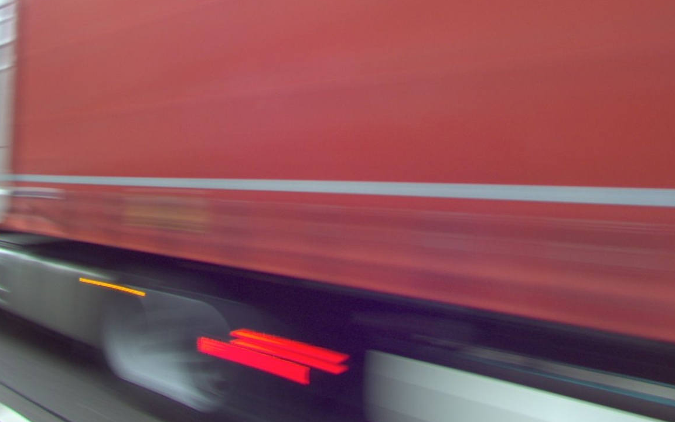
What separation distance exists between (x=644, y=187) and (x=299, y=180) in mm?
1317

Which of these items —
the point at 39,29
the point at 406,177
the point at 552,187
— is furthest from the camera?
the point at 39,29

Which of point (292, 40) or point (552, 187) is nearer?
point (552, 187)

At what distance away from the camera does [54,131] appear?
14.3 ft

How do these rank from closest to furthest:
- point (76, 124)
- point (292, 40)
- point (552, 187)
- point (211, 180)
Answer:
point (552, 187) < point (292, 40) < point (211, 180) < point (76, 124)

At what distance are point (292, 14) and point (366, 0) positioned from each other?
0.41 meters

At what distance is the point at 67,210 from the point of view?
15.2 feet

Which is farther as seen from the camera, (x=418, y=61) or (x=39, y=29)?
(x=39, y=29)

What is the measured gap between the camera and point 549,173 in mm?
1957

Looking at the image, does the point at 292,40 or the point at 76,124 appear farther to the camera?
the point at 76,124

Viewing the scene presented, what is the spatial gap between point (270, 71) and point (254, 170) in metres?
0.49

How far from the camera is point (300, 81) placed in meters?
2.70

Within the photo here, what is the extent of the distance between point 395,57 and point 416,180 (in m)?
0.55

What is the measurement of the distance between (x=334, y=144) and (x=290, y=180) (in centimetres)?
25

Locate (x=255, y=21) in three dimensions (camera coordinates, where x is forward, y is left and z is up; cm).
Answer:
(285, 41, 92)

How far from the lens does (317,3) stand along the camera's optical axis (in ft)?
8.54

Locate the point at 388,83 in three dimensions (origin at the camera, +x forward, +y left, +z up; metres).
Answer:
(2.43, -0.21, 0.52)

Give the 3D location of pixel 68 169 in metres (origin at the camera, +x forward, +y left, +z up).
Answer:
(4.30, 2.05, 0.30)

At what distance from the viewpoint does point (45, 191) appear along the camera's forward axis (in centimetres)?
432

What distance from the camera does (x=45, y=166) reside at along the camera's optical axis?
4295 millimetres

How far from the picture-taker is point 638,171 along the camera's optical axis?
73.6 inches

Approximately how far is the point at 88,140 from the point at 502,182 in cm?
376

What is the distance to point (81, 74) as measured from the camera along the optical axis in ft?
15.6
